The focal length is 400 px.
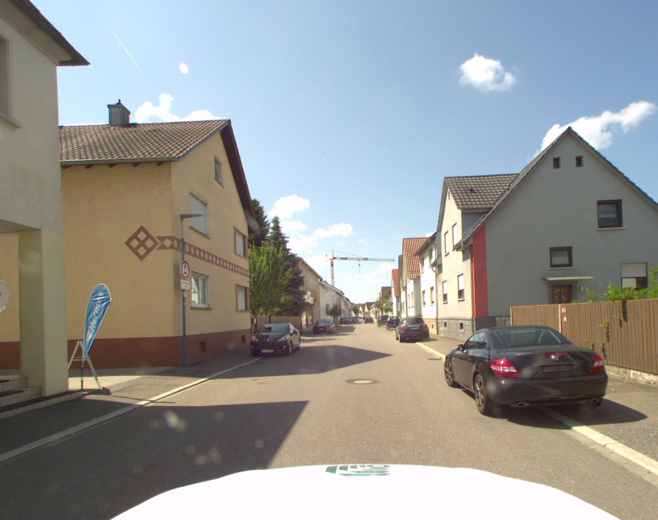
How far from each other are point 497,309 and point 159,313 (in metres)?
14.3

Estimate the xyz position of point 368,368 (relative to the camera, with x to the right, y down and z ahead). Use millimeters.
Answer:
(1134, 3085, 11017)

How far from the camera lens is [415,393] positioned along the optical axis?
7385mm

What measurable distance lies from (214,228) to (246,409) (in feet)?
38.4

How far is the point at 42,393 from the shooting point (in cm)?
752

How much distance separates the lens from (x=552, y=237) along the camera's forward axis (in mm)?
18108

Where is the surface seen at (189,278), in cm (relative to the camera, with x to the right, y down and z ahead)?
(-478, 69, 1405)

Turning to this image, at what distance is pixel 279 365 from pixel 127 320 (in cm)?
500

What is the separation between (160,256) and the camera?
12.7m

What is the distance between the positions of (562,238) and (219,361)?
15.9 m

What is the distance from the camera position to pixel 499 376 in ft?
17.2

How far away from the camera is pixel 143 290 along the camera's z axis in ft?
42.4

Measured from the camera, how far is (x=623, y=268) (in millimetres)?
17488

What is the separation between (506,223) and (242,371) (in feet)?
45.1

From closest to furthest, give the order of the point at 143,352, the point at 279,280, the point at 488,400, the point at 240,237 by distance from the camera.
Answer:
1. the point at 488,400
2. the point at 143,352
3. the point at 240,237
4. the point at 279,280

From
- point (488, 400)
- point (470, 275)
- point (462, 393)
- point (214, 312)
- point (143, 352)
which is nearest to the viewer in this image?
point (488, 400)

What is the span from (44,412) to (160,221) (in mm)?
7103

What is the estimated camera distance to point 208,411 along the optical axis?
21.5 ft

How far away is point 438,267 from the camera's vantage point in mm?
26671

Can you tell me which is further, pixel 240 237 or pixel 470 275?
pixel 240 237

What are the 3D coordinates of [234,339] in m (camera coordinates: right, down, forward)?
(-4.50, 3.80, 18.90)

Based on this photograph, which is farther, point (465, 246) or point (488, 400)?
point (465, 246)

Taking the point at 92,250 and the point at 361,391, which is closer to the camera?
the point at 361,391
